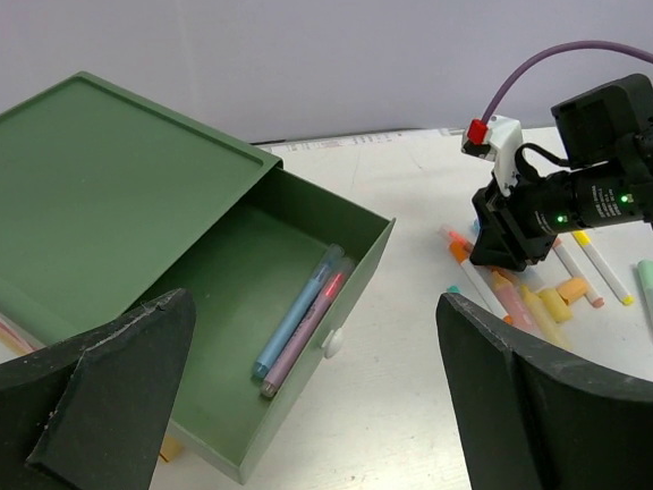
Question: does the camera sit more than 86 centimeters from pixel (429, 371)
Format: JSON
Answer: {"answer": false}

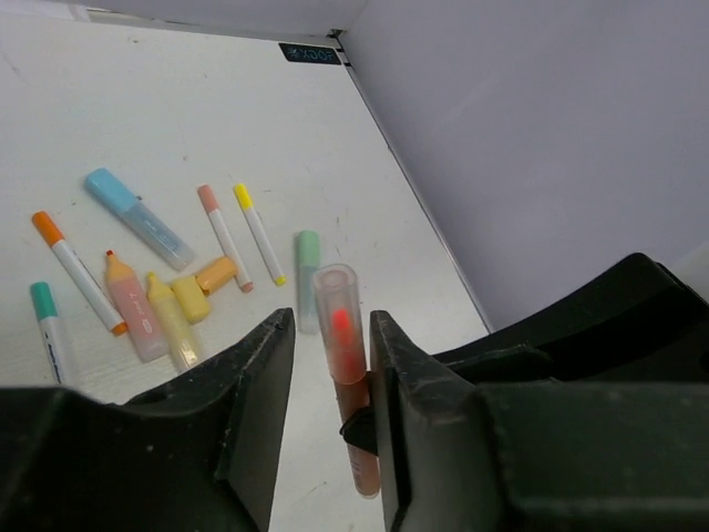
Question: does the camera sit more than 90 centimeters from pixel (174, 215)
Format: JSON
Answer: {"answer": false}

